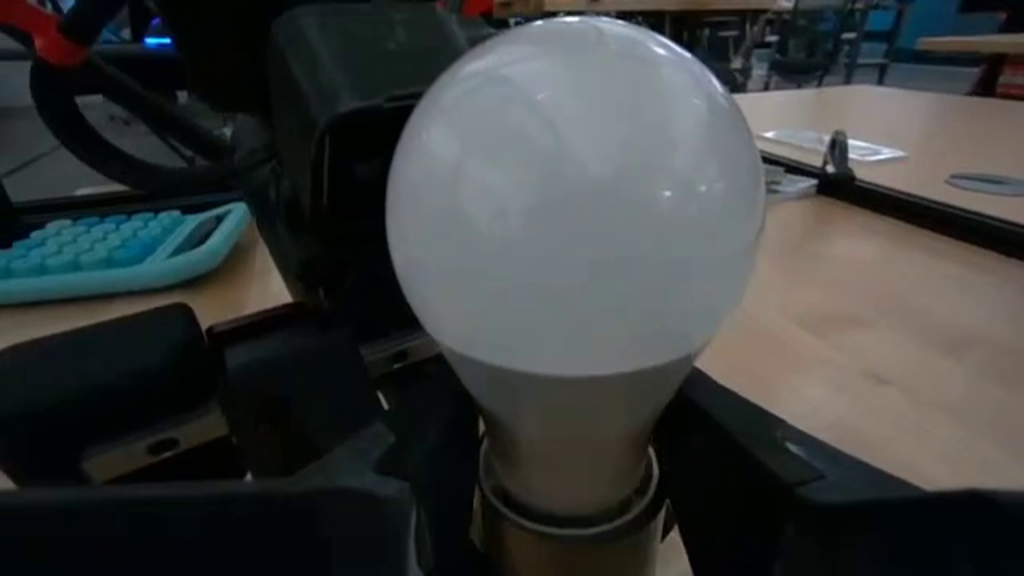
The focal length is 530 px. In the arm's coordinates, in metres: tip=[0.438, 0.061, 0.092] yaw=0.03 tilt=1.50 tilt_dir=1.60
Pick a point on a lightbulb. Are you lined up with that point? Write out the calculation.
Lightbulb: at (578, 208)
Spot straight below the gripper: below the image
Error right in the image ≈ -0.001 m
Error up in the image ≈ -0.034 m, after correcting for the viewing angle (in raw pixels, the point is above the landing spot)
Image right, in the arm's axes = (cos(yaw), sin(yaw)) = (cos(0.03), sin(0.03)) = (1.000, 0.030)
Image up, in the arm's axes = (-sin(yaw), cos(yaw)) = (-0.030, 1.000)
Move = error right * image right + error up * image up = -0.001 * (1.000, 0.030) + (-0.034) * (-0.030, 1.000) = (0.000, -0.034) m
Target = tip + move = (0.438, 0.061) + (0.000, -0.034) = (0.438, 0.027) m
Length of the move = sqrt(0.000^2 + (-0.034)^2) = 0.034 m
Lined up (within 0.02 m)? 0.034 >= 0.02, so no
